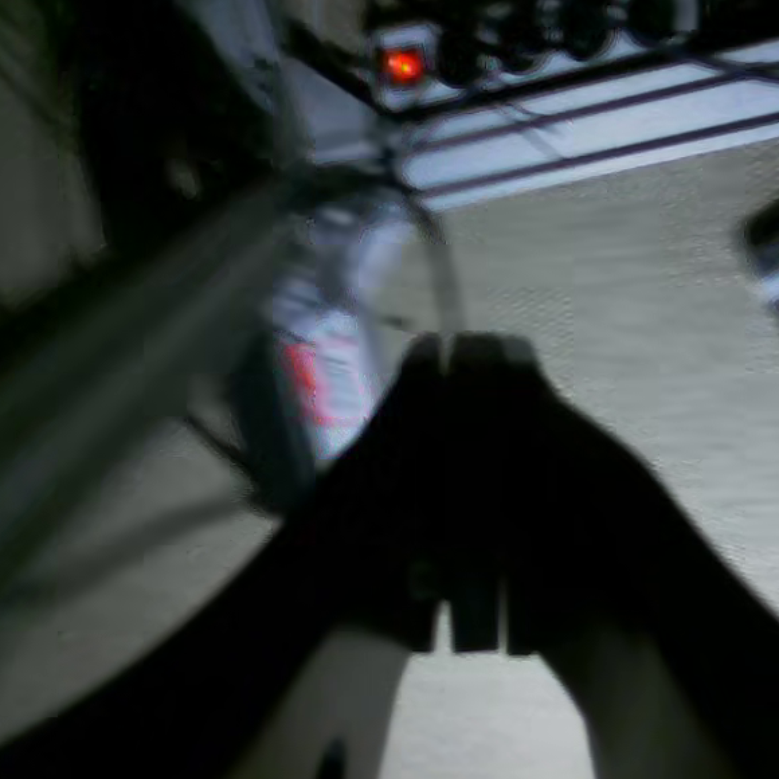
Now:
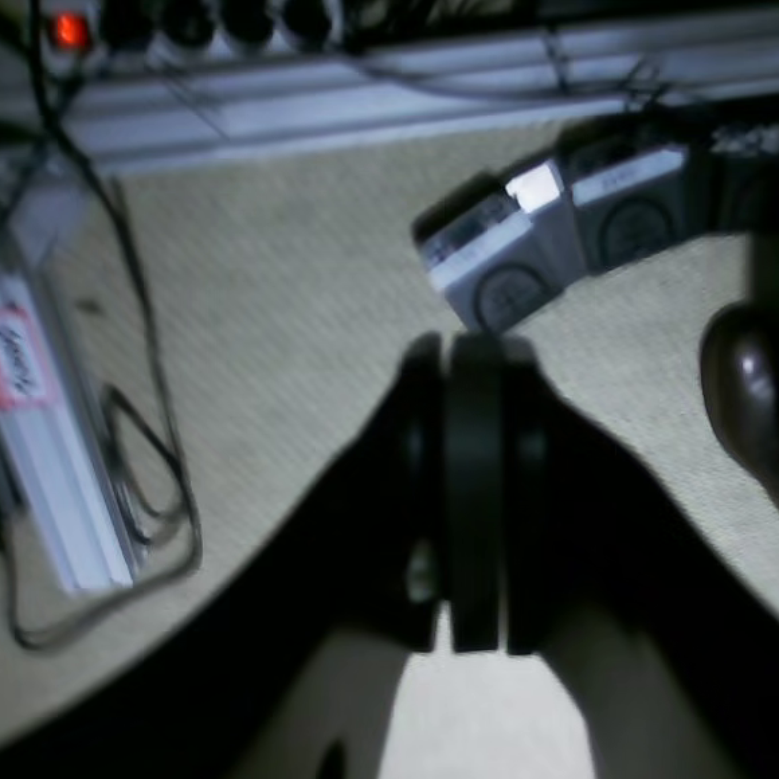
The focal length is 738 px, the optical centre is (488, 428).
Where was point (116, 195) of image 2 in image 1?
[438, 223]
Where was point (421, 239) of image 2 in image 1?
[755, 242]
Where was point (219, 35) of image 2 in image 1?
[556, 48]
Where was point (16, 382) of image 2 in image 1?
[335, 402]
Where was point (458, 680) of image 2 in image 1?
hidden
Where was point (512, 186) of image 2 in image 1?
out of view
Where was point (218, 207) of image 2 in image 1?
[530, 220]
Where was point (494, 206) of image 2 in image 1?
out of view
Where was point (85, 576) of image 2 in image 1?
hidden
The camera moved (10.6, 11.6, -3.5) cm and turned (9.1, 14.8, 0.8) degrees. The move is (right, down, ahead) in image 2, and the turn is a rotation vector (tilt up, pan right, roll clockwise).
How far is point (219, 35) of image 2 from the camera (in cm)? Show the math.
Same point in image 1: (556, 48)
Lens distortion: small
Corrected for the turn = (556, 48) rotated by (-9.1, -14.8, -0.8) degrees = (361, 184)
Disparity in y = 184 − 35 = 149 px
Pixels from centre = 184 − 428 = -244 px
Depth = (focal length × move down − pixels from centre × move ahead) / disparity = (738 × 11.6 − (-244) × (-3.5)) / 149 = (8560.8 − 854) / 149 = 7706.8 / 149 = 51.7 cm
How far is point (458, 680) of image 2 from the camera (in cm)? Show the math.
Same point in image 1: hidden, so can't triangulate
Estimated depth ≈ 83.2 cm
